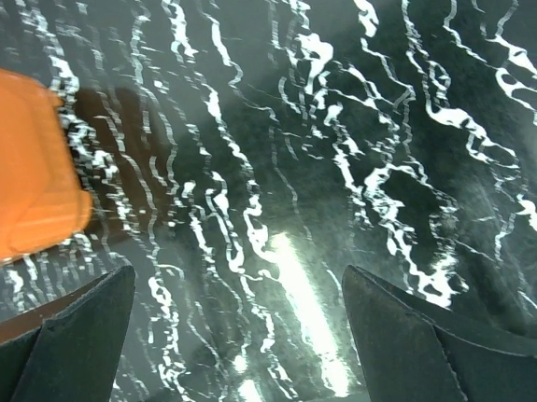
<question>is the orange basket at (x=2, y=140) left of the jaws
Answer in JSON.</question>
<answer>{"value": true}</answer>
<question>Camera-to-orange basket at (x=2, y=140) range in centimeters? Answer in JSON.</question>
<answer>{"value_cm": 41}</answer>
